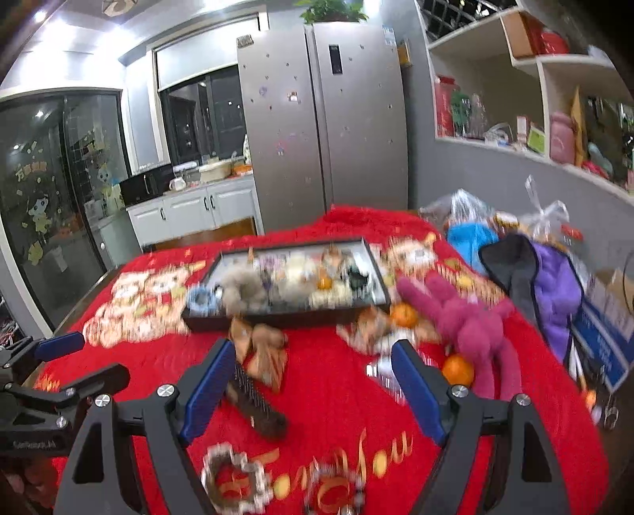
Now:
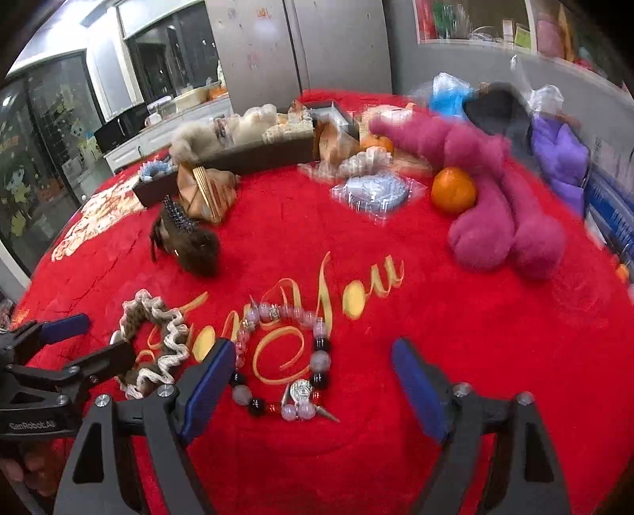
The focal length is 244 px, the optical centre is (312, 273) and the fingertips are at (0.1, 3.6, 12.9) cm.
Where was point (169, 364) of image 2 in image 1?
[262, 503]
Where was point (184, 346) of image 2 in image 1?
[269, 489]
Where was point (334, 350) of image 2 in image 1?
[367, 496]
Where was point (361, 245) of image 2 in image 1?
[387, 422]
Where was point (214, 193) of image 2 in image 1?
[272, 362]
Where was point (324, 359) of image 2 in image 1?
[362, 500]
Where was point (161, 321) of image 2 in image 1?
[248, 471]
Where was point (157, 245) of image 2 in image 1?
[225, 399]
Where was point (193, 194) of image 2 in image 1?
[248, 348]
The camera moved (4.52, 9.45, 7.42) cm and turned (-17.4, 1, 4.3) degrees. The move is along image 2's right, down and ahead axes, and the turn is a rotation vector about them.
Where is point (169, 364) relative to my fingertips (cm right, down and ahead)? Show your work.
In image 1: (262, 503)
Lens distortion: too large to triangulate
Depth ≈ 10.9 cm
Right of the camera ≈ -7.8 cm
Down from the camera ≈ 4.9 cm
Offset = (right, down, depth) - fingertips = (-7.8, 4.9, 10.9) - (0.1, 3.6, 12.9) = (-7.9, 1.3, -2.0) cm
Would the fingertips close on that exact spot? no
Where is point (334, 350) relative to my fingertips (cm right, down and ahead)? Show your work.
In image 1: (367, 496)
Lens distortion: too large to triangulate
Depth ≈ 11.6 cm
Right of the camera = (x - centre x) × depth / focal length = (334 - 312) × 11.6 / 244 = 1.0 cm
Down from the camera = (y - centre y) × depth / focal length = (350 - 273) × 11.6 / 244 = 3.7 cm
Offset = (right, down, depth) - fingertips = (1.0, 3.7, 11.6) - (0.1, 3.6, 12.9) = (0.9, 0.1, -1.3) cm
Would the fingertips close on that exact spot? yes
